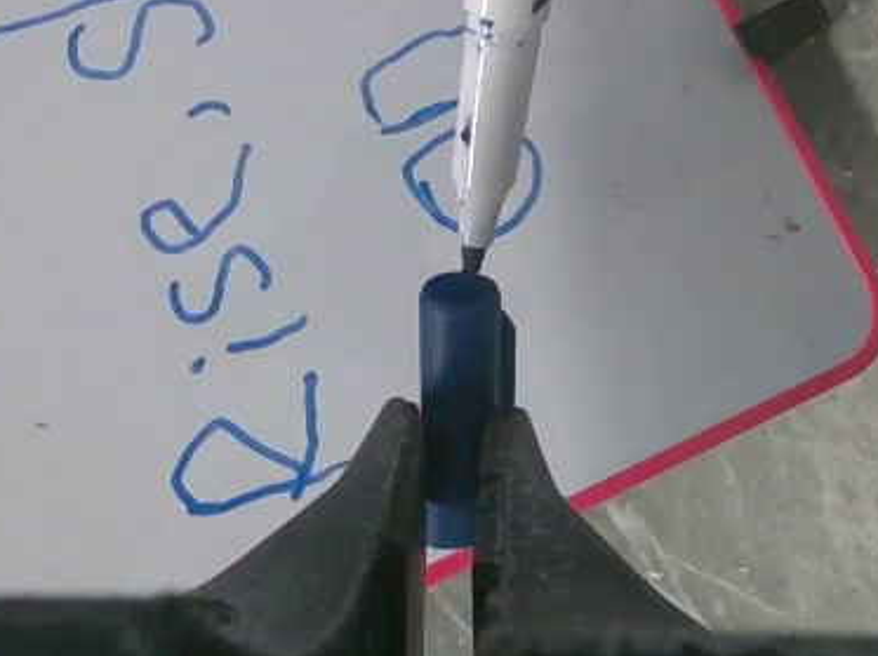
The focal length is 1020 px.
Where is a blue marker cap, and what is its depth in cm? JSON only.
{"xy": [457, 346], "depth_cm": 13.4}
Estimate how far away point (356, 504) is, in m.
0.10
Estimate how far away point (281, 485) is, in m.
0.29
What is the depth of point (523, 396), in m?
0.31
